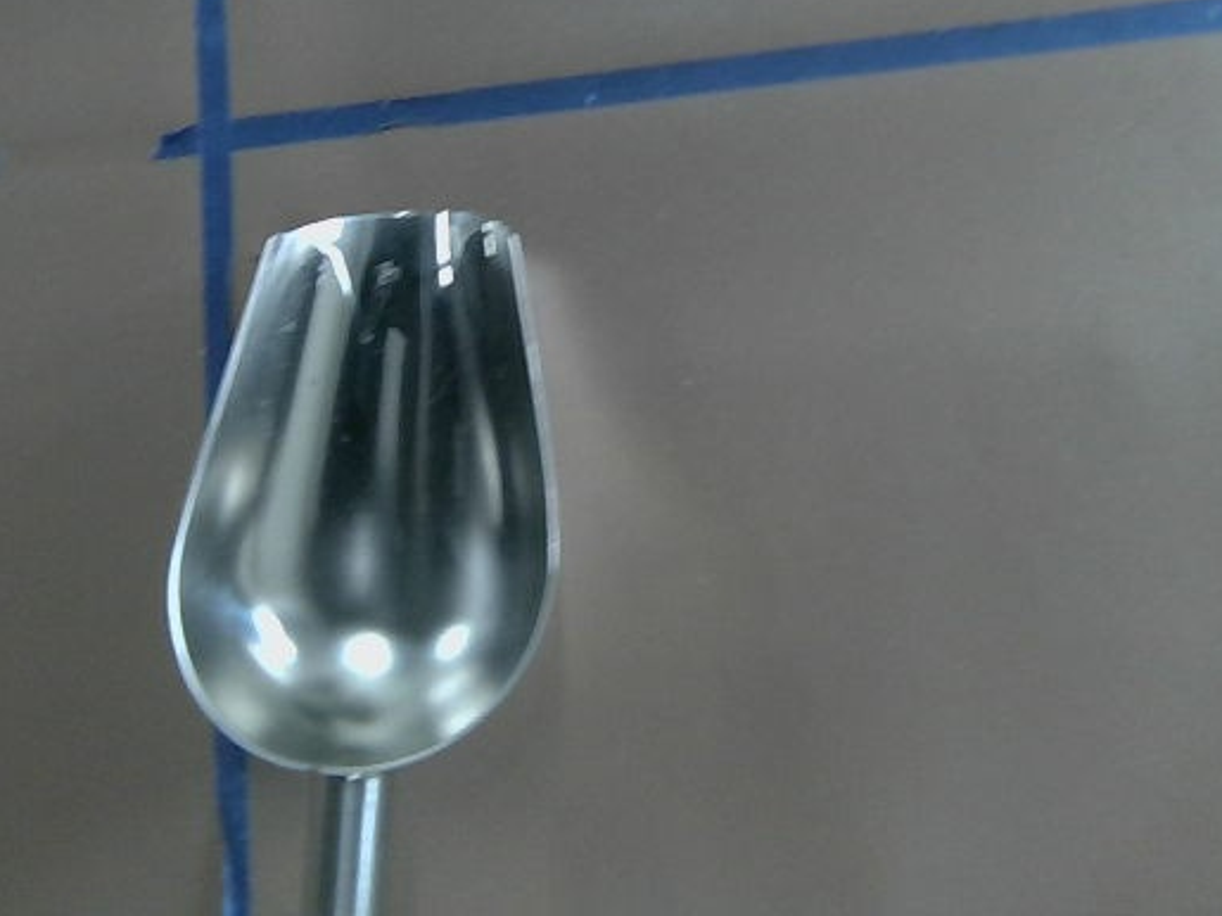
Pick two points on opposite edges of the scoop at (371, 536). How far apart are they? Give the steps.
Physical span ≈ 15.3 cm
Endpoints: (306, 768), (463, 211)
Span in pixels = √((463 − 306)² + (768 − 211)²) = 579 px
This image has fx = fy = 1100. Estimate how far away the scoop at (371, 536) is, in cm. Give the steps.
Distance = focal length × physical span / span in pixels = 1100 × 15.3 / 579 = 29.1 cm
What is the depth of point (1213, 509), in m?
0.287
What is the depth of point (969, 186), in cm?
30.2
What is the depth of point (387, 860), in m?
0.305
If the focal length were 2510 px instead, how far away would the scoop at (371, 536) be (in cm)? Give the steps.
Distance = focal length × physical span / span in pixels = 2510 × 15.3 / 579 = 66.3 cm
